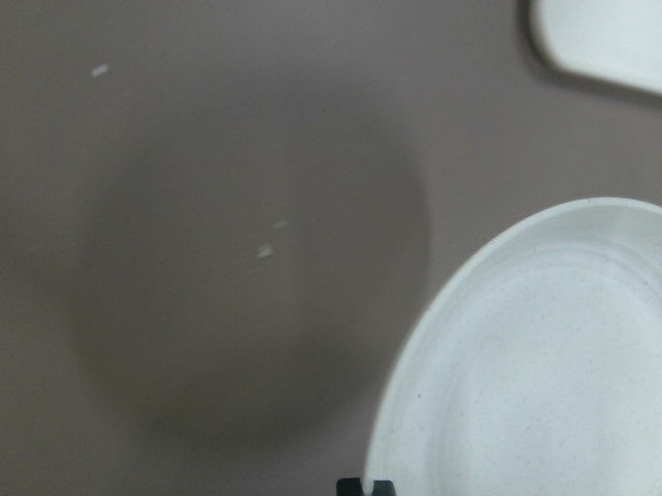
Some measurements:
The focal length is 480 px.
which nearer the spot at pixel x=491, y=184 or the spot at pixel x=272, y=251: The spot at pixel x=272, y=251
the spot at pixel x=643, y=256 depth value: 20.4 centimeters
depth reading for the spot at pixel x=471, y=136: 30.2 centimeters
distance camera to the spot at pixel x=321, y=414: 26.8 centimeters
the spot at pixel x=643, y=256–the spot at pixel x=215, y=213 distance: 19.2 centimeters
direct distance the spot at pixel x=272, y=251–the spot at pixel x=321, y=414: 9.7 centimeters
